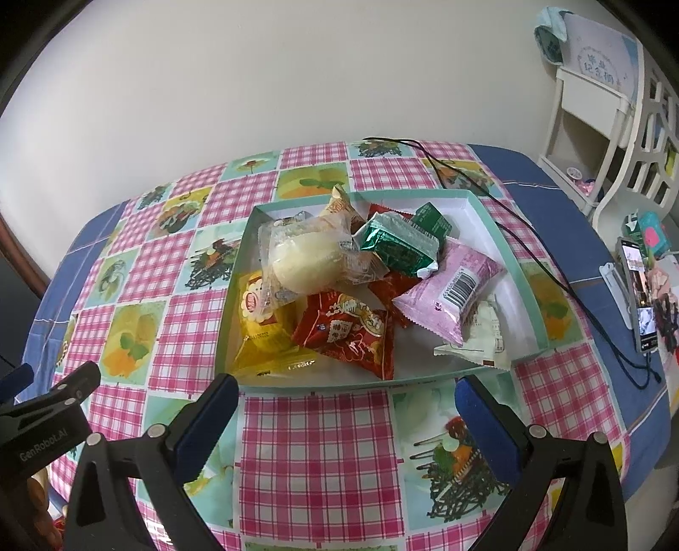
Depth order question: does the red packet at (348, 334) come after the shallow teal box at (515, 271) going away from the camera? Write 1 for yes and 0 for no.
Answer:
0
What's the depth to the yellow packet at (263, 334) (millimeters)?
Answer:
190
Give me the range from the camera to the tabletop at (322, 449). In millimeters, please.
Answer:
174
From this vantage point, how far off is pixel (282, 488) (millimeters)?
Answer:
153
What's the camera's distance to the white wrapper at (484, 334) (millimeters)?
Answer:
182
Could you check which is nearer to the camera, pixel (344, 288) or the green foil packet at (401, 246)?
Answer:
green foil packet at (401, 246)
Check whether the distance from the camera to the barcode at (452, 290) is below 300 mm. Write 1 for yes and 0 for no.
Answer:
1
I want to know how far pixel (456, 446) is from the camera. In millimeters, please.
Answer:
163
